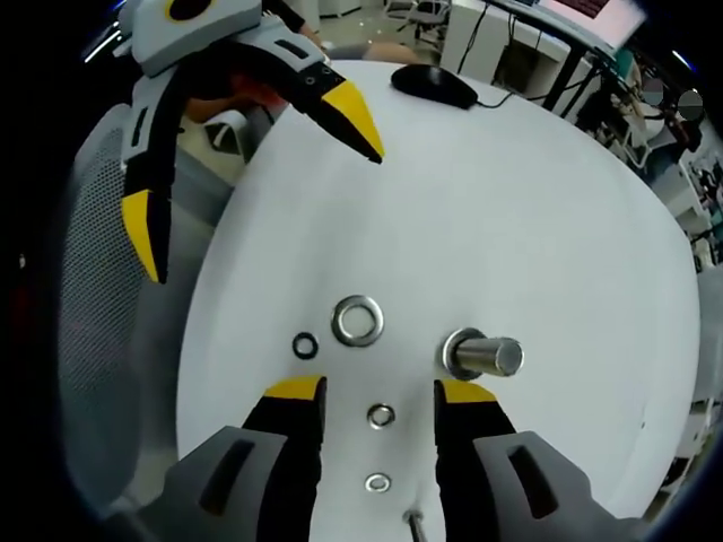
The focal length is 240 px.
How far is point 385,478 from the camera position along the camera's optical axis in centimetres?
12.9

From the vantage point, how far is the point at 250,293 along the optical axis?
16.8cm

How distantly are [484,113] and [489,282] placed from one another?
22.0 cm

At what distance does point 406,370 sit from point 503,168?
0.683 feet

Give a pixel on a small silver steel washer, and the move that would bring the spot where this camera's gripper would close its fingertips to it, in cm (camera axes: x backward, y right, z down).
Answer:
(382, 418), offset (-1.7, 0.5, 3.5)

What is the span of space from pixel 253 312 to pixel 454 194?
0.187 m

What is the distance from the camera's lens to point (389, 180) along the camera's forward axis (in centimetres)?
19.2

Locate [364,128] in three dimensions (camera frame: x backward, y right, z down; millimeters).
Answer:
(-109, -3, -78)

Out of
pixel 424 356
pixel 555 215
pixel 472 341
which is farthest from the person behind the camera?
pixel 555 215

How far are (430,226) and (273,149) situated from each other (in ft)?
0.570

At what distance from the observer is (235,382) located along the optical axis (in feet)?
0.491

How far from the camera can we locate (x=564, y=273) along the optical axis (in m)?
0.167

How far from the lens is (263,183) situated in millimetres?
195

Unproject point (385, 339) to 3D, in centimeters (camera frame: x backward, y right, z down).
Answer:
(-15.8, 1.1, 4.2)

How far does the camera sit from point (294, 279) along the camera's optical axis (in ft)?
0.558

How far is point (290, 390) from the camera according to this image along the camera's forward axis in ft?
0.291

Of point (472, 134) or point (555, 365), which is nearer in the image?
point (555, 365)

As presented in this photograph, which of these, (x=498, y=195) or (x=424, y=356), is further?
(x=498, y=195)
